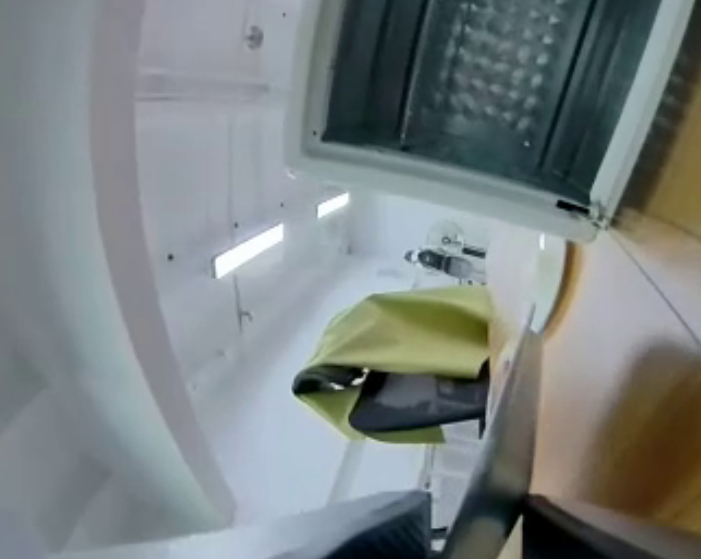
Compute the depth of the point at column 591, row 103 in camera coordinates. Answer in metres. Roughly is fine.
0.19 m

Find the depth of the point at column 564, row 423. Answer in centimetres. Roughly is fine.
22 cm

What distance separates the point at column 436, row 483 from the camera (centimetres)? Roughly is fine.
261 cm

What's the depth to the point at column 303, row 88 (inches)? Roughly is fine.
9 in

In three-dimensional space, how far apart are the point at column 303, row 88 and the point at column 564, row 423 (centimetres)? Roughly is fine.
34 cm

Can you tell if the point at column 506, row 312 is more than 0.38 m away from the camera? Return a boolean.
true

